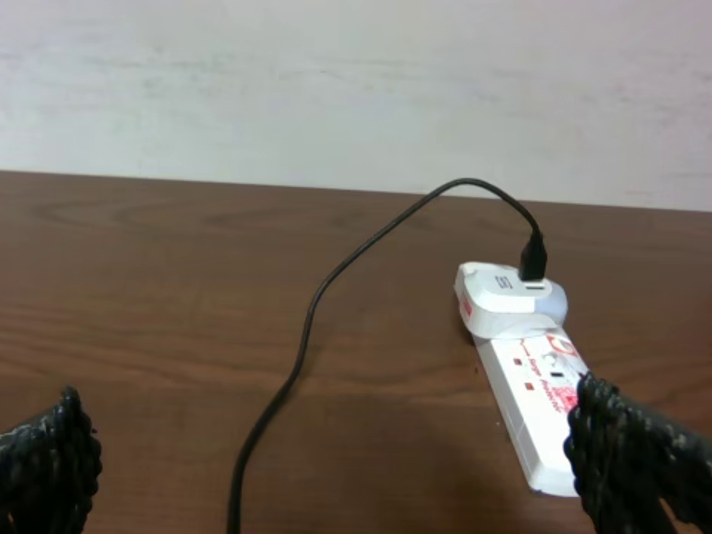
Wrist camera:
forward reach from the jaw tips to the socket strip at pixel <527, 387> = 0.169 m.
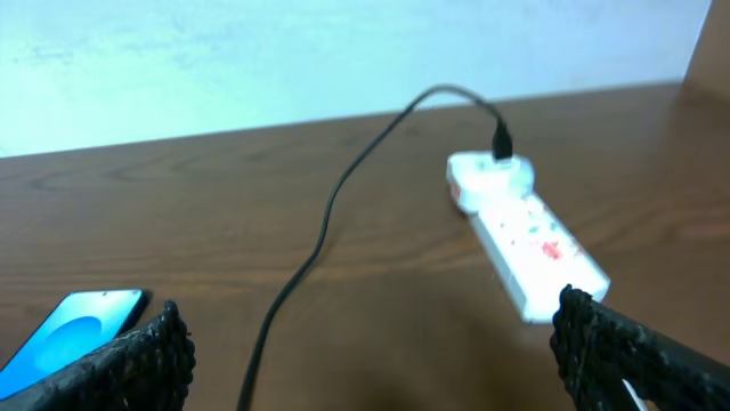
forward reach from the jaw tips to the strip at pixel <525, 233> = 0.193 m.
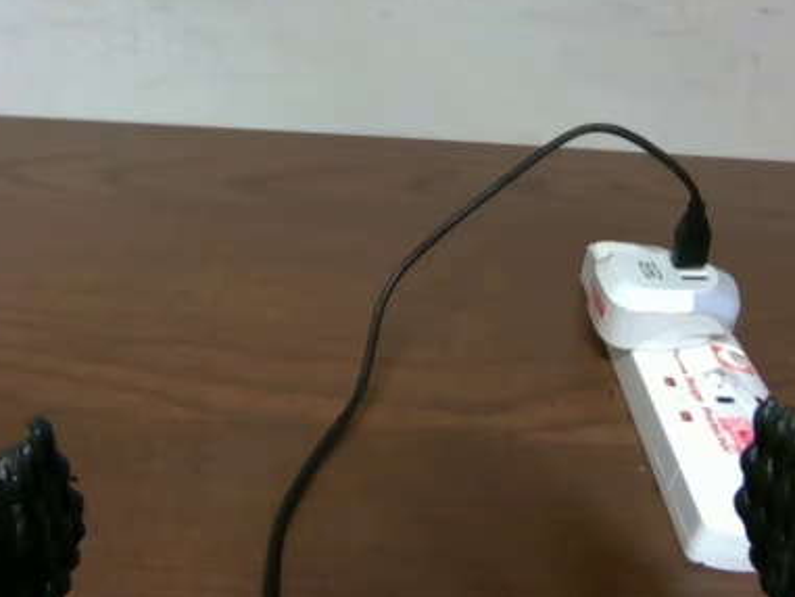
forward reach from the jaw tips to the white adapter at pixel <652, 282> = 0.229 m.
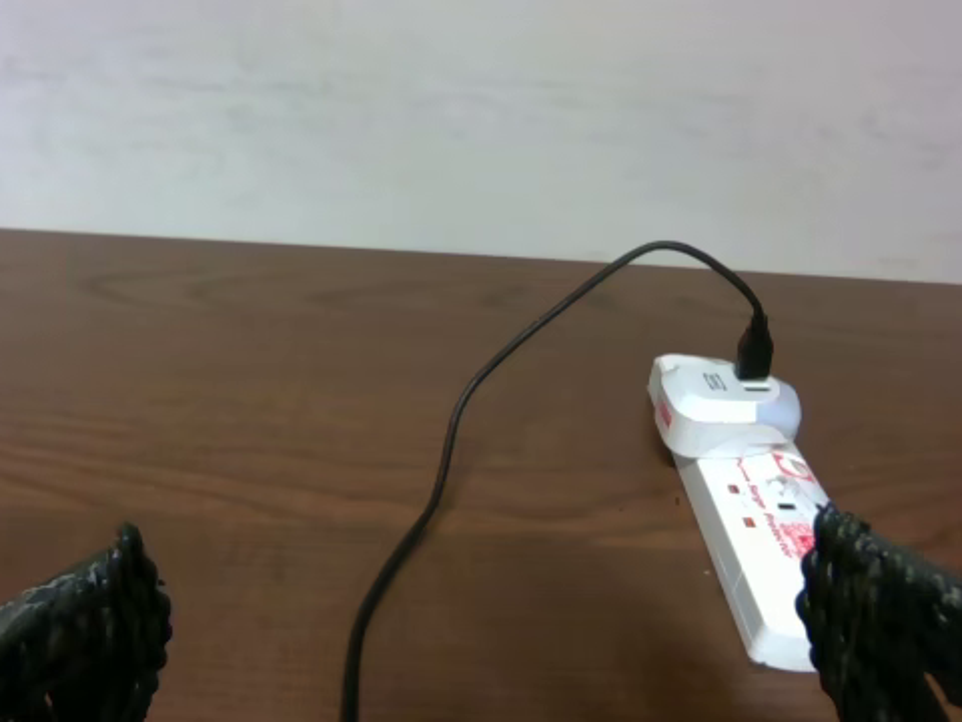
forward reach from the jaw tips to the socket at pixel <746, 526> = 0.168 m.
